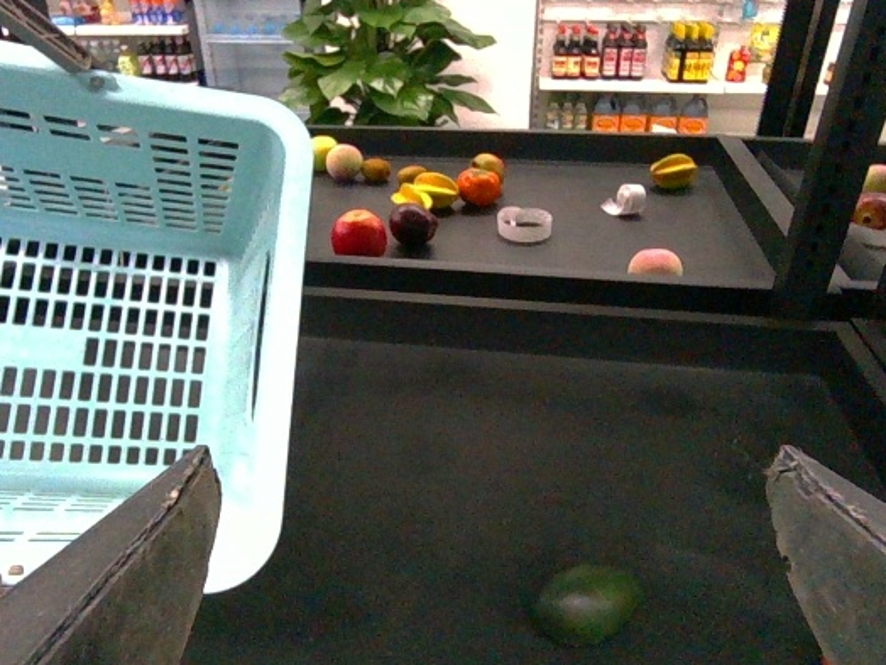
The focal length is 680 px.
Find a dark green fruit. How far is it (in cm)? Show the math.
Pixel: (589, 603)
Endpoints: (552, 637), (620, 569)
Size in pixels = √((620 − 552)² + (637 − 569)²) = 96 px
Real size ≈ 7.9 cm
Distance = focal length × real size ÷ size in pixels = 680 × 7.9 ÷ 96 = 56.0 cm
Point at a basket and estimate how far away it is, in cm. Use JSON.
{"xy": [68, 320], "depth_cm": 52.8}
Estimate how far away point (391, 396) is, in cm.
82.3
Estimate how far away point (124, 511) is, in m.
0.080
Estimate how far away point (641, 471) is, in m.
0.707
